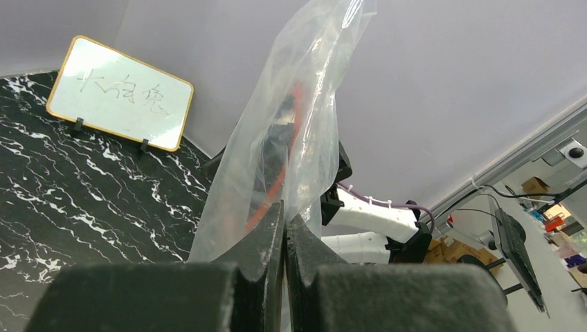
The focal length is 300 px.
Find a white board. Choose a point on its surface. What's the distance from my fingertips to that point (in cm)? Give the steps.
Where the fingertips would meet: pixel (284, 206), depth ≈ 14.9 cm
White board: pixel (129, 99), depth ≈ 75.5 cm
Ahead = object depth - fingertip depth = 75.5 - 14.9 = 60.6 cm
Right of the fingertips ≈ -40.2 cm
Down from the fingertips ≈ -19.4 cm
Straight-line distance = √(ahead² + right² + down²) = √(60.6² + (-40.2)² + (-19.4)²) = 75.3 cm
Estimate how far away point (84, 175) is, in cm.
63.5
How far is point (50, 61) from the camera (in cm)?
77.3
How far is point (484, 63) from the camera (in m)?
0.640
